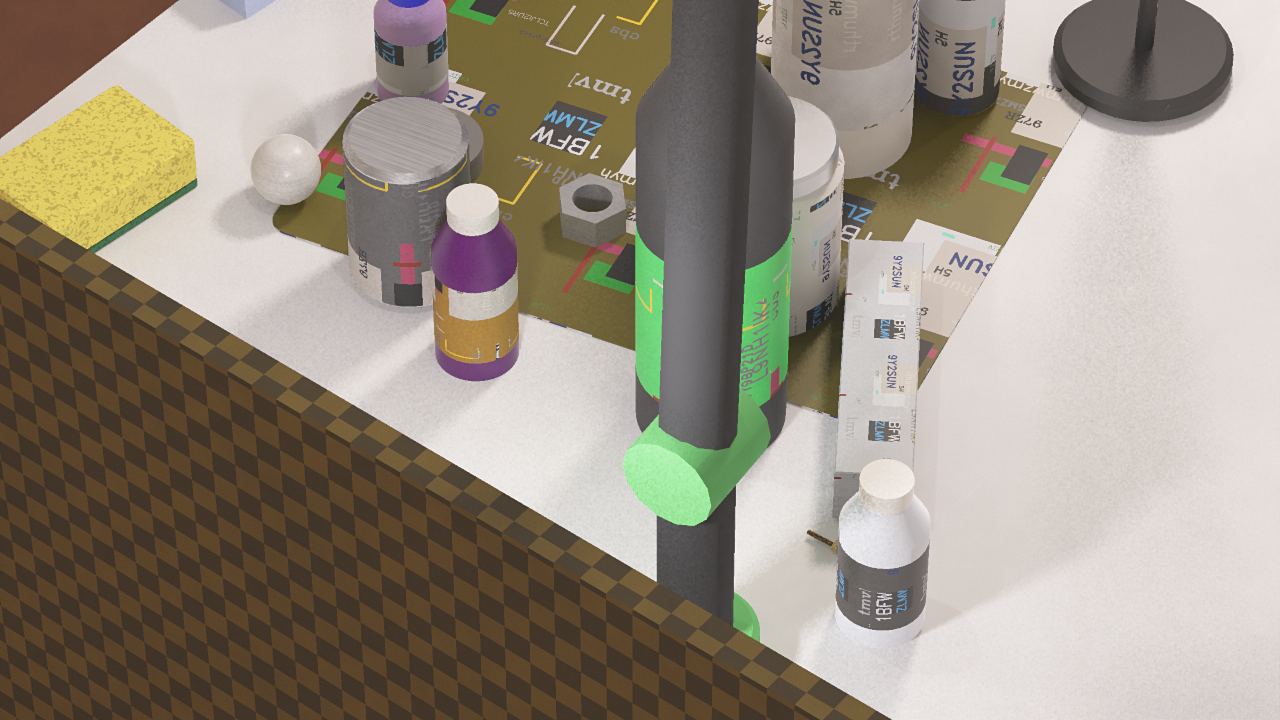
* **3D dist the bottle seen at (475, 287) to the box seen at (878, 360):** 0.8 feet
* **viewer distance to point (724, 581):** 8.8 feet
* **camera depth of point (806, 255):** 9.5 feet
* **the box seen at (878, 360) camera distance:** 9.4 feet
